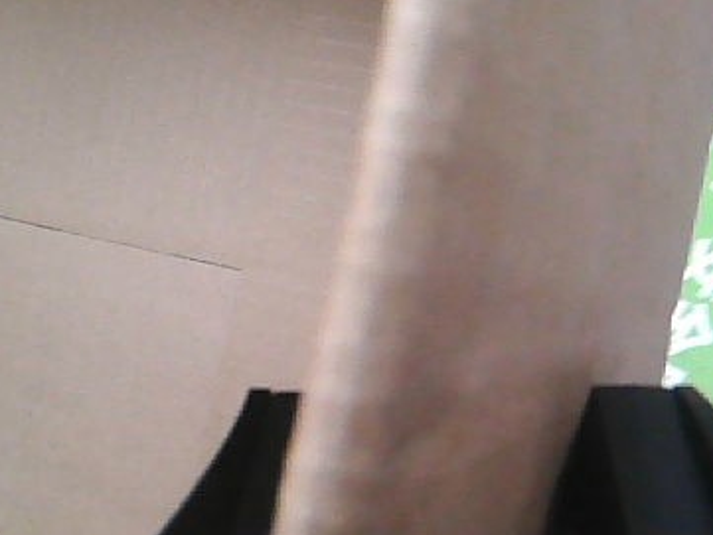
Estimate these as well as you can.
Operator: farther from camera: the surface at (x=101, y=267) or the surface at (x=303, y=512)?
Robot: The surface at (x=101, y=267).
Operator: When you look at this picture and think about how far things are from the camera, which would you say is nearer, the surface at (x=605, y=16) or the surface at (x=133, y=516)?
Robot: The surface at (x=605, y=16).
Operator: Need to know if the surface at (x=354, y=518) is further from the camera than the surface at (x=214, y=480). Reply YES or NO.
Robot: NO.
